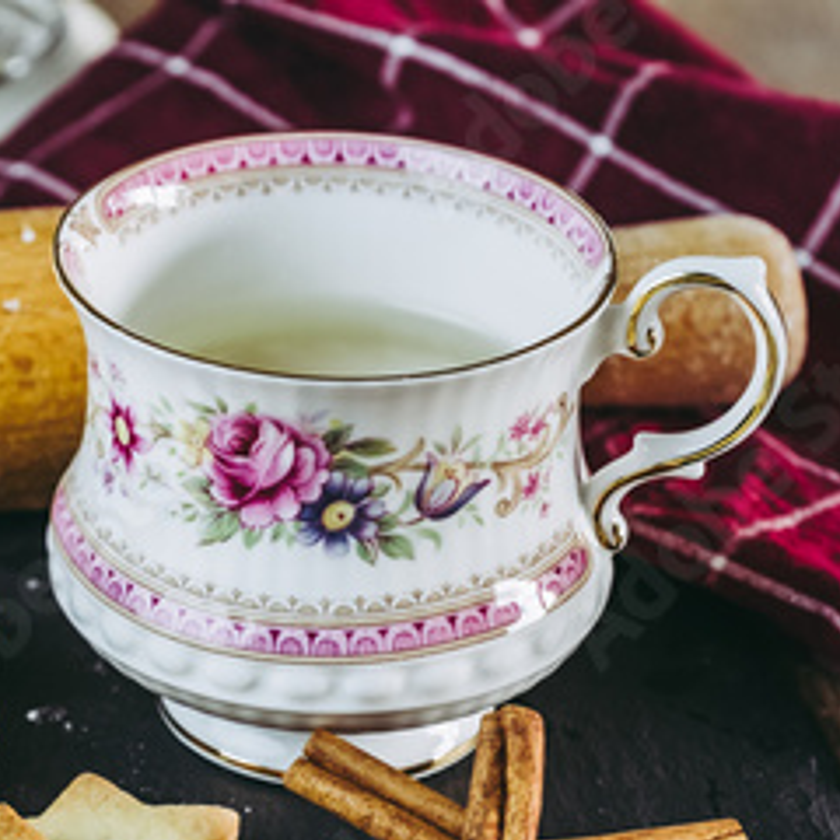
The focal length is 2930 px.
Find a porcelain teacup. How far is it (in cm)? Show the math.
Position in the image: (351, 435)
Edges: (106, 659), (596, 218)
Span in the image = √((596 - 106)² + (659 - 218)²) = 659 px
True span ≈ 9.8 cm
Distance from the camera = focal length · true span / span in the image = 2930 · 9.8 / 659 = 43.6 cm
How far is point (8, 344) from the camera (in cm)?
50.7
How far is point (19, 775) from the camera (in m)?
0.460
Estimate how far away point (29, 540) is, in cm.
52.1
